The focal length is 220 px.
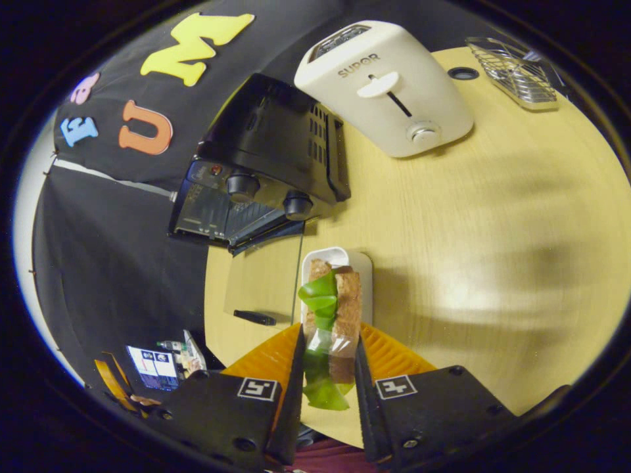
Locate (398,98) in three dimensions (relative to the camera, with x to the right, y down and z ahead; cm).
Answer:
(7.0, -13.6, 13.5)

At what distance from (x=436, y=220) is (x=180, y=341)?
5.097ft

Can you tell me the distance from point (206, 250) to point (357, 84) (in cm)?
129.9

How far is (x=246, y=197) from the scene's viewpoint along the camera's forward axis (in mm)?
201

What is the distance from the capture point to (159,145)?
0.605 m

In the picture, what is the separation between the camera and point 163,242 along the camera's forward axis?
1053 millimetres

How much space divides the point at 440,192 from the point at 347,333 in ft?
0.618

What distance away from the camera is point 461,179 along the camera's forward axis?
17.8 cm

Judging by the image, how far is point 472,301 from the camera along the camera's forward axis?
0.471 feet

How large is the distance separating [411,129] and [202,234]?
17.63 inches

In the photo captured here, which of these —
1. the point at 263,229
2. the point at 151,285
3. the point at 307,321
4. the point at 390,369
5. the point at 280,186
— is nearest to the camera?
the point at 390,369

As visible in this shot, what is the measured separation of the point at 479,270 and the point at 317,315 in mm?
153

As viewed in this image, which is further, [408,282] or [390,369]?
[408,282]

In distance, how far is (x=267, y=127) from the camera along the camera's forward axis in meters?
0.213

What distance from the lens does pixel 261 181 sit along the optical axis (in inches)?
8.10

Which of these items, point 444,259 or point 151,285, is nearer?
point 444,259

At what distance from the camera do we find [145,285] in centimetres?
96.9

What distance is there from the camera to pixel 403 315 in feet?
0.626

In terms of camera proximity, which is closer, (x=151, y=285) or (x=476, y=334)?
(x=476, y=334)

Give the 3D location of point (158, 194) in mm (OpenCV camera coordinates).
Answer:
(-829, -255, 874)

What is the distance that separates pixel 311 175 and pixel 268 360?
0.220m

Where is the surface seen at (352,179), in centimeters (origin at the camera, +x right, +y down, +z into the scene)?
(5.4, -9.6, 29.8)

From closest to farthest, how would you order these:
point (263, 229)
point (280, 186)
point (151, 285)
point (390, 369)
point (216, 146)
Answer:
point (390, 369)
point (216, 146)
point (280, 186)
point (263, 229)
point (151, 285)
